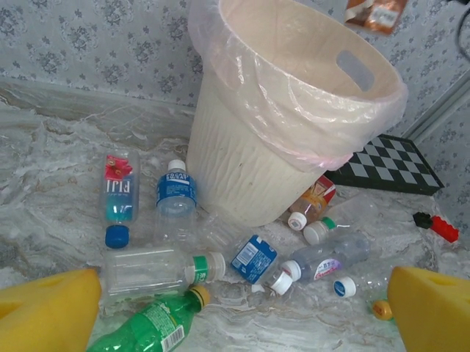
Prompt: So how far away from us is the green bottle at (147, 323) in this picture?
(a) 56.5 centimetres (b) 31.8 centimetres (c) 17.8 centimetres
Response: (b)

Prompt: So how far away from us is the Fiji bottle at (120, 194) in this picture?
(a) 41.2 centimetres (b) 64.1 centimetres
Response: (a)

Prompt: So how far away from us is the bin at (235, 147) in this picture?
(a) 25.1 centimetres (b) 55.8 centimetres (c) 37.4 centimetres (d) 83.1 centimetres
Response: (c)

